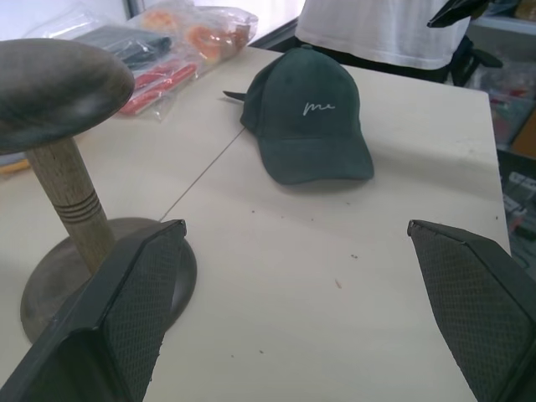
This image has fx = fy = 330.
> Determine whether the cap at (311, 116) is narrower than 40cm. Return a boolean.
true
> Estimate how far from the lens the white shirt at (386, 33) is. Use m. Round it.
It's 0.75m away.
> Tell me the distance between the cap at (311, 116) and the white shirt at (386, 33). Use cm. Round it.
Looks like 46cm.
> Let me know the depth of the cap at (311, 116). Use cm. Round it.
About 45cm.
